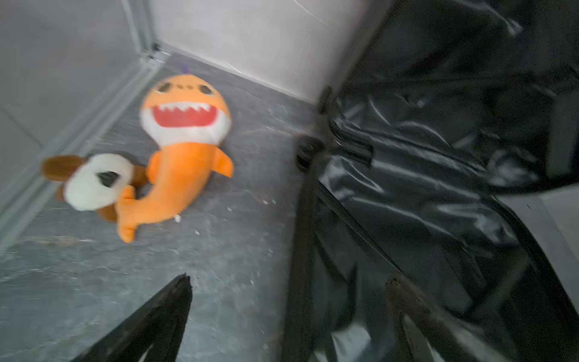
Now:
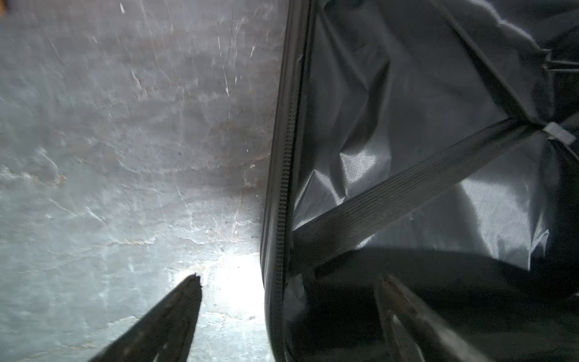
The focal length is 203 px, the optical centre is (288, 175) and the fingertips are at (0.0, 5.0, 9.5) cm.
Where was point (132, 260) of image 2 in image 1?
out of view
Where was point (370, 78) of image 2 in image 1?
[347, 272]
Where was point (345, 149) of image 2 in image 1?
[335, 330]
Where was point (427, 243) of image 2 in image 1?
out of view
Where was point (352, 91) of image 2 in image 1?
[335, 283]
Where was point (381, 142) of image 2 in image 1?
[360, 324]
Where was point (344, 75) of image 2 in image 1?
[329, 272]
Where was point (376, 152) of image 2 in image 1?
[359, 330]
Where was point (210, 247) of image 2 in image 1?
out of view
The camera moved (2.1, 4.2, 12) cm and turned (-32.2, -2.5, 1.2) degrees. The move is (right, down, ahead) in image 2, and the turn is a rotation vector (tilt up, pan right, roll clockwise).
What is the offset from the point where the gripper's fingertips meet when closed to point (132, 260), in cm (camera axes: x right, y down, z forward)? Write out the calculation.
In image 1: out of view, so can't triangulate
Depth by eye ≈ 17.1 cm
Right of the camera ≈ -13.2 cm
Down from the camera ≈ 6.8 cm
Offset = (right, down, depth) - fingertips = (-13.2, 6.8, 17.1) - (0.0, 5.0, 9.5) = (-13.2, 1.8, 7.6) cm
Would closing now pinch that exact spot? no
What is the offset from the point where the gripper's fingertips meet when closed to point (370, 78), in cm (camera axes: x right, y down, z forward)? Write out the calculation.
In image 1: (347, 272)
Lens distortion: small, but non-square pixels can throw off triangulation
Depth by eye ≈ 21.1 cm
Right of the camera ≈ 8.5 cm
Down from the camera ≈ -9.4 cm
Offset = (right, down, depth) - fingertips = (8.5, -9.4, 21.1) - (0.0, 5.0, 9.5) = (8.5, -14.4, 11.6) cm
Would closing now pinch that exact spot? no
